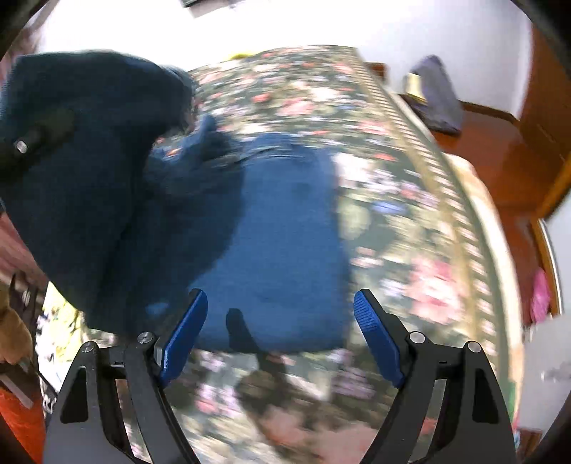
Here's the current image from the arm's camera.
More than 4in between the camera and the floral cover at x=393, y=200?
Yes
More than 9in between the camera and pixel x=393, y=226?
No
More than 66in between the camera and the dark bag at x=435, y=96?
No
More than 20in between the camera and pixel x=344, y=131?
No
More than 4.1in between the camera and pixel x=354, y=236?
Yes
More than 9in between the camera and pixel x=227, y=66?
Yes
